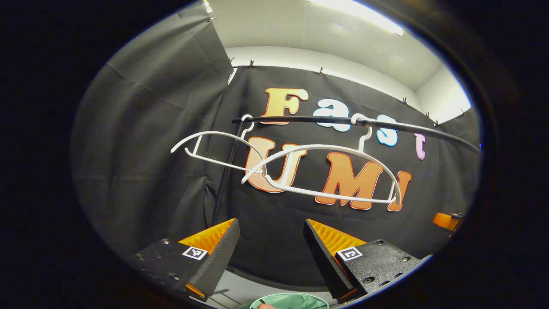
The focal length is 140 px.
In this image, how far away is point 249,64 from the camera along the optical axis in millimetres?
1092

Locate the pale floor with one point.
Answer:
[240,289]

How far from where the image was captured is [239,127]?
1.455 feet

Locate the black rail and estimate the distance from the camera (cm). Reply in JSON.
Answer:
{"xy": [337, 120], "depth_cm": 27.5}

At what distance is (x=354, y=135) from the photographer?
69.7 cm

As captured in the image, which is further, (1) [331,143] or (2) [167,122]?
(1) [331,143]

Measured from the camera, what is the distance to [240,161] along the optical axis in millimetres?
816

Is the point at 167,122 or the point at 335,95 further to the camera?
the point at 335,95

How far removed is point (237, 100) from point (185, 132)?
48.2cm

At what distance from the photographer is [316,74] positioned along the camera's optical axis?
2.848 ft

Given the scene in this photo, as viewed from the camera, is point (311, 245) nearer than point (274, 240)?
Yes

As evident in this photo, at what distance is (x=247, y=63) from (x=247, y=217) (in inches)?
61.13

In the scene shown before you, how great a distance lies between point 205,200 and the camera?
75.4 centimetres

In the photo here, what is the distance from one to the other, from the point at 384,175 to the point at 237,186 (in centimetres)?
88.2

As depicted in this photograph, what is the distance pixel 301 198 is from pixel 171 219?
28.06 inches

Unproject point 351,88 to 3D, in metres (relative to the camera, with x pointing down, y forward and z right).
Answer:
(-0.595, 0.801, 0.587)

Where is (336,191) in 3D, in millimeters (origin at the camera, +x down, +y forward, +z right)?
(206, 646, 327)

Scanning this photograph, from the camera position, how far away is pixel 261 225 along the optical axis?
0.69 meters

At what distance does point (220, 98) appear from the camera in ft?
2.91

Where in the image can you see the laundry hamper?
(300, 300)
